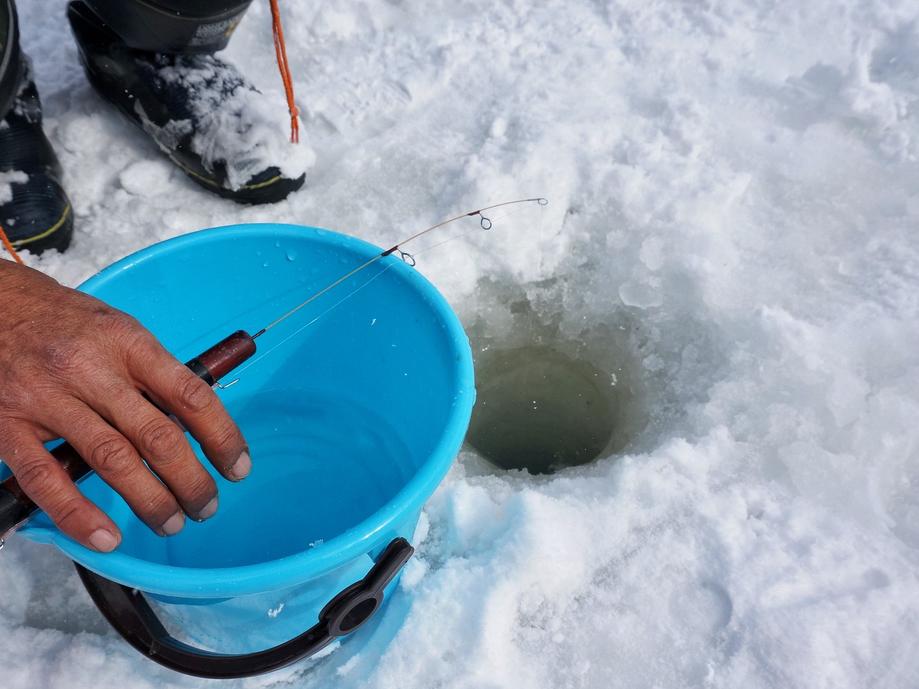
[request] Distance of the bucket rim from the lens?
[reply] Approx. 355 millimeters
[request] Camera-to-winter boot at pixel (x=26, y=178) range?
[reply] Approx. 637 millimeters
